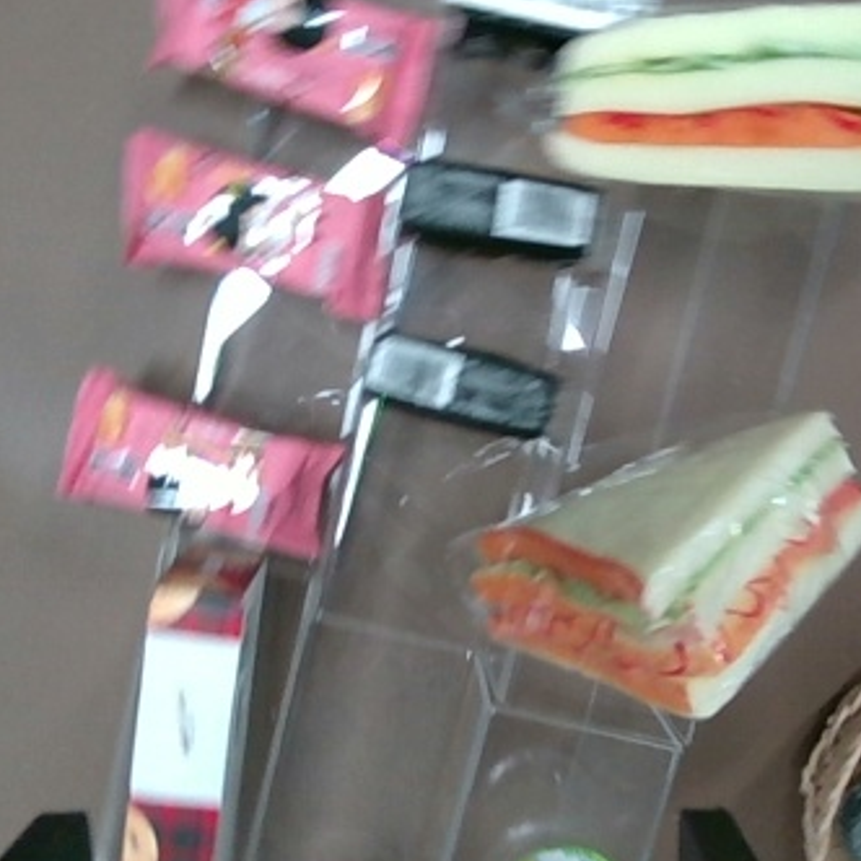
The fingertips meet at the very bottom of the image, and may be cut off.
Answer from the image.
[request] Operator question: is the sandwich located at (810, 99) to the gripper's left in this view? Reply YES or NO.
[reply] NO
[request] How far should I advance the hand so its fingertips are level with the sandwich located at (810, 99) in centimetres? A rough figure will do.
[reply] 16 centimetres
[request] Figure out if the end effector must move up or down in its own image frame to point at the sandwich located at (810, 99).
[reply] up
